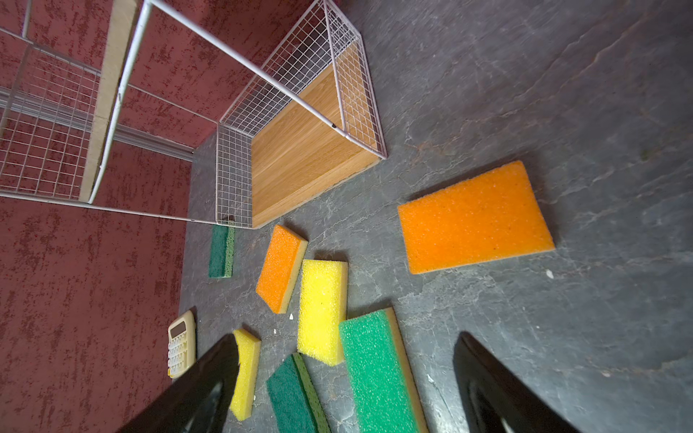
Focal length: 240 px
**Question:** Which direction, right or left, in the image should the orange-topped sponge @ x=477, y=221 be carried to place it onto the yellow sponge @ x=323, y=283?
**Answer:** left

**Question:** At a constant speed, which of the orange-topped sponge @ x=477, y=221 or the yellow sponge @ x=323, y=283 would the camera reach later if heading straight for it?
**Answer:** the yellow sponge

